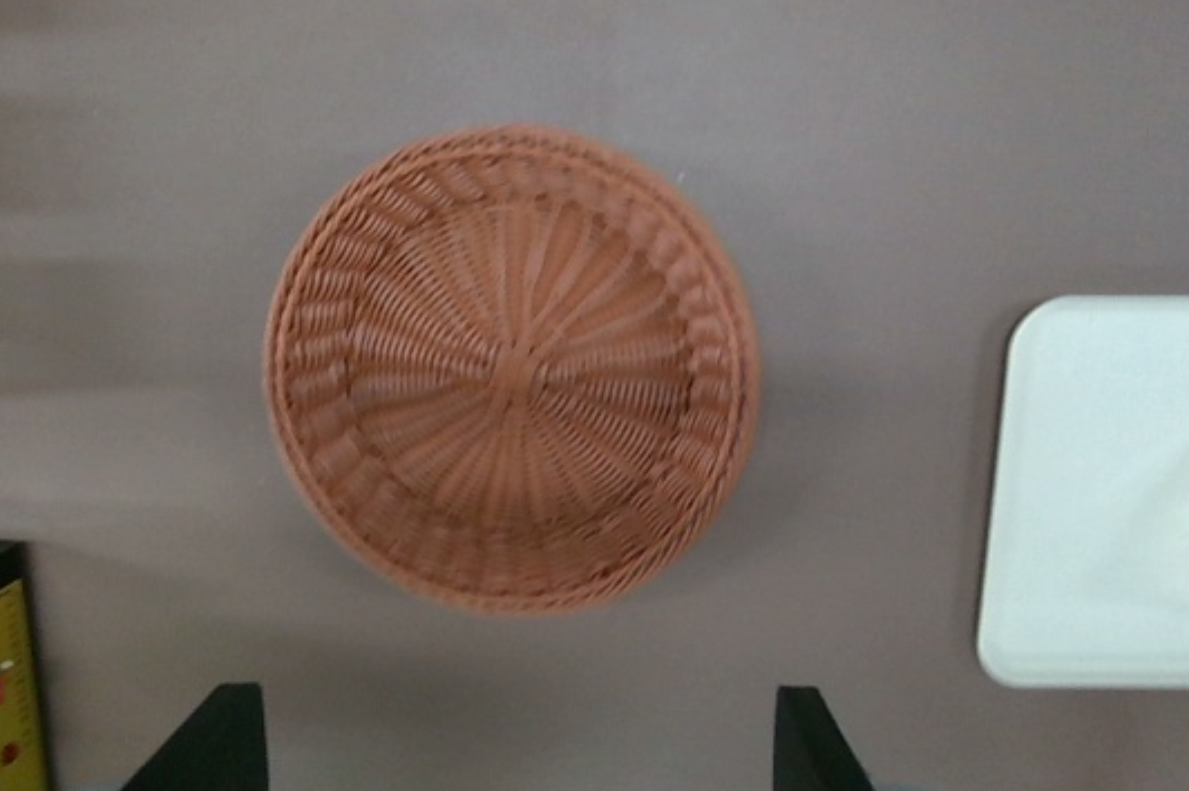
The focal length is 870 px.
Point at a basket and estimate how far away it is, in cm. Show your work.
Pixel: (512, 358)
Endpoints: (338, 196), (686, 544)
Apparent span = √((686 - 338)² + (544 - 196)²) = 492 px
True span ≈ 28.7 cm
Depth = focal length · true span / apparent span = 870 · 28.7 / 492 = 50.8 cm
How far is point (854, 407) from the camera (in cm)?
56.5
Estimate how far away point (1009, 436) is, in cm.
56.2
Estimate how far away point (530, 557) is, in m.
0.57
